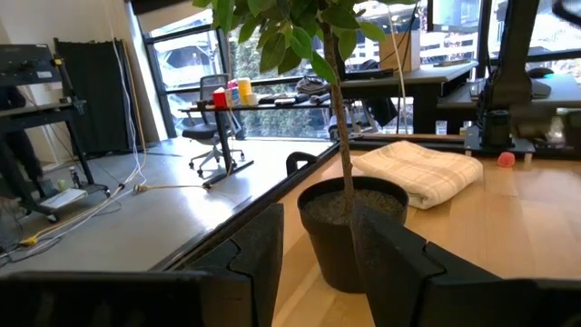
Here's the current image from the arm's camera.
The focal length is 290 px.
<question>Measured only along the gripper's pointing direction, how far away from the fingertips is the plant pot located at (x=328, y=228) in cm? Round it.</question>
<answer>About 15 centimeters.</answer>
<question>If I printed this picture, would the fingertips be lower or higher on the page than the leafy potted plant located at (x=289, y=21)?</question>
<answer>Lower.</answer>
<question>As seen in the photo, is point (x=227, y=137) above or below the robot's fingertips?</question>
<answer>Above.</answer>
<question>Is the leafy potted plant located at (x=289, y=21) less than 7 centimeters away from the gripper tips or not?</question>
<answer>Nope.</answer>
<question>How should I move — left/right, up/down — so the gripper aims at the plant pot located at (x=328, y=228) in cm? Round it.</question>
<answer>Right: 2 centimeters, then down: 10 centimeters.</answer>
